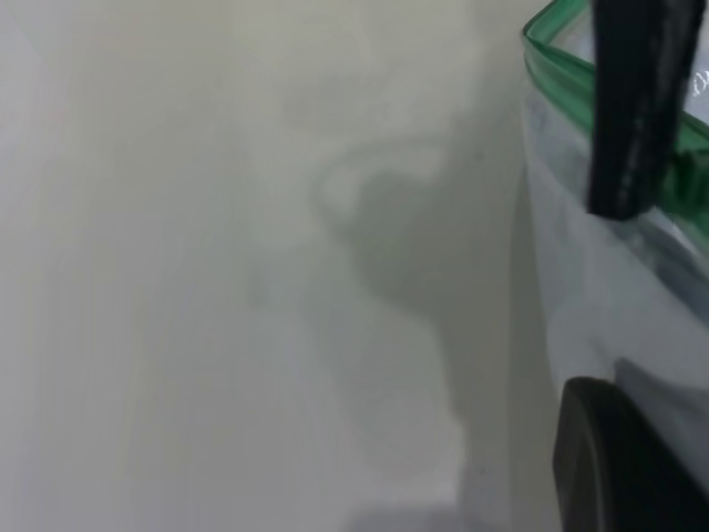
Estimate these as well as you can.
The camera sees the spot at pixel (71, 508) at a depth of 29.2 cm.
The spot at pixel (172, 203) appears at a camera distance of 34.2 cm.
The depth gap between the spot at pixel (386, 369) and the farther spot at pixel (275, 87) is 6.2 cm.
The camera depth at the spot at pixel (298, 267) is 32.2 cm.
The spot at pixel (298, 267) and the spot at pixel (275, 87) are 10.5 cm apart.
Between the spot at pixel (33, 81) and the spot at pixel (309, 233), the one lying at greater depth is the spot at pixel (33, 81).
